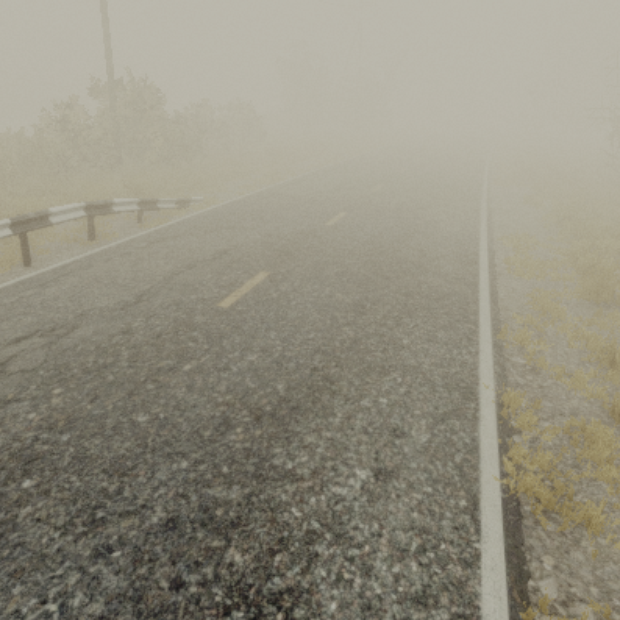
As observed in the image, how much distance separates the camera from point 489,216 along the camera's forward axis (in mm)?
15833

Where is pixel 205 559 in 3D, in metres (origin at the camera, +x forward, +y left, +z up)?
(3.28, 0.71, -1.67)

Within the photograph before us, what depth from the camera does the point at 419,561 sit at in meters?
3.55

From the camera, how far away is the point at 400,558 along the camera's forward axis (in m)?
3.55

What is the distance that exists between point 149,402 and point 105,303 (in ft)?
9.05

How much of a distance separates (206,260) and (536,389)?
5.81 meters

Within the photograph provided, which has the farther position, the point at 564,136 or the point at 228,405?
the point at 564,136

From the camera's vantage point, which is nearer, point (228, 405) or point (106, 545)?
point (106, 545)

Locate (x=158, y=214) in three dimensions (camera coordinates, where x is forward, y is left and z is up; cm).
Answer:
(1353, 423, 264)

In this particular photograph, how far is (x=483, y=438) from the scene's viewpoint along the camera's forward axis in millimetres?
5029

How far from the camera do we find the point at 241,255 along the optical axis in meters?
9.61

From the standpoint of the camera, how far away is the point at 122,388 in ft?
16.4

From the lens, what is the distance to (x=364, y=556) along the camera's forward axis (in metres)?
3.50

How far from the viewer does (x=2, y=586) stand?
2901 millimetres

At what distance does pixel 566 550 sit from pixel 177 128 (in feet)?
63.7

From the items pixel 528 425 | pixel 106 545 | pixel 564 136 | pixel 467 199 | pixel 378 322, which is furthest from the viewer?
pixel 564 136

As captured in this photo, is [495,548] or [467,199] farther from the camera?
[467,199]

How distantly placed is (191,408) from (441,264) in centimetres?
685

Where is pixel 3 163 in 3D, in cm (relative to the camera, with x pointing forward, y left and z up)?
(1427, 920, 440)

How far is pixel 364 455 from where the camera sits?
4.51 meters

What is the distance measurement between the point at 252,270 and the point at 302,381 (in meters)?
3.71

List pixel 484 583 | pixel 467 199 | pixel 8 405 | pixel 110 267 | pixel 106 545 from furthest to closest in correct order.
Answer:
pixel 467 199, pixel 110 267, pixel 8 405, pixel 484 583, pixel 106 545
